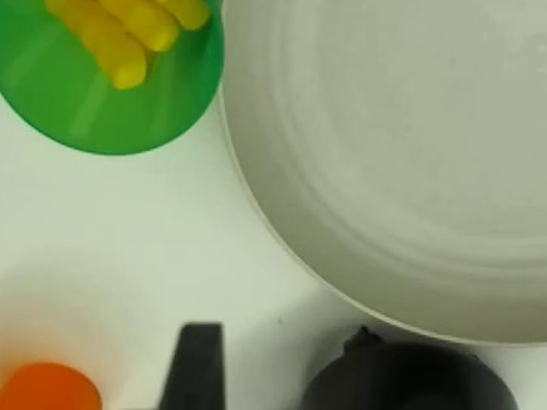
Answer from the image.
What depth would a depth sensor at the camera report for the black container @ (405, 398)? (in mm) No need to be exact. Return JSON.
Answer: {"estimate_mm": 397}
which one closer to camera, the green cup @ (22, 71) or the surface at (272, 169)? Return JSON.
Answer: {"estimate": "green cup @ (22, 71)"}
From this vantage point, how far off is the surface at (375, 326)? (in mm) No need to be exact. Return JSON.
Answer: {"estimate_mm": 441}
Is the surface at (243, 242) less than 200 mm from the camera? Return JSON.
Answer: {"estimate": false}
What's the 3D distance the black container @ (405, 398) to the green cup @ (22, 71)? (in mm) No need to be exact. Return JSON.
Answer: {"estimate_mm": 209}
